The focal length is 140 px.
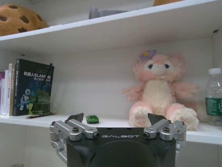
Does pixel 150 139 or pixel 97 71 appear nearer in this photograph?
pixel 150 139

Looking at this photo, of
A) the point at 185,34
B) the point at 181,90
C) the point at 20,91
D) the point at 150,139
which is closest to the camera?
the point at 150,139

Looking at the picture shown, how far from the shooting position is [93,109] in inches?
26.57

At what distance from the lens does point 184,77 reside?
554 mm

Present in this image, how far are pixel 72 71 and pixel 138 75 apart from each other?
0.371 m

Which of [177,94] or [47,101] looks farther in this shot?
[47,101]

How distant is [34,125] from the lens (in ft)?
1.591

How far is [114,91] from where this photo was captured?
0.645m

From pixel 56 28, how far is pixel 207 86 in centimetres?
55.1

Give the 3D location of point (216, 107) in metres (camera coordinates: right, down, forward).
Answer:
(0.323, 0.071, 0.407)

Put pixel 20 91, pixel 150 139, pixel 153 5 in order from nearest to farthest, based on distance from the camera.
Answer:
pixel 150 139, pixel 153 5, pixel 20 91

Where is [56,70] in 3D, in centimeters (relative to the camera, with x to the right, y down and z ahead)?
(-30.3, -8.0, 76.3)

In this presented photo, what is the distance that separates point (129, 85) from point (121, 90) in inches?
1.81

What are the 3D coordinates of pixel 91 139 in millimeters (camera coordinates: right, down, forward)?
(-16, 48, 119)

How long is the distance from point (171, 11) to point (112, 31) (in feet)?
0.654

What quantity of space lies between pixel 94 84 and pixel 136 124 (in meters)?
0.347

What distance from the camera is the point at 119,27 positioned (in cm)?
45.8

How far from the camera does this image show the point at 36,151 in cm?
76.8

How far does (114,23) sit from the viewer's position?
43.3 centimetres

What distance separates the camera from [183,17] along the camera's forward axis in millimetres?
400

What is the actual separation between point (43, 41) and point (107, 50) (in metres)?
0.288

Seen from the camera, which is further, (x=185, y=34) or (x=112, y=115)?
(x=112, y=115)

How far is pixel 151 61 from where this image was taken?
0.498 meters
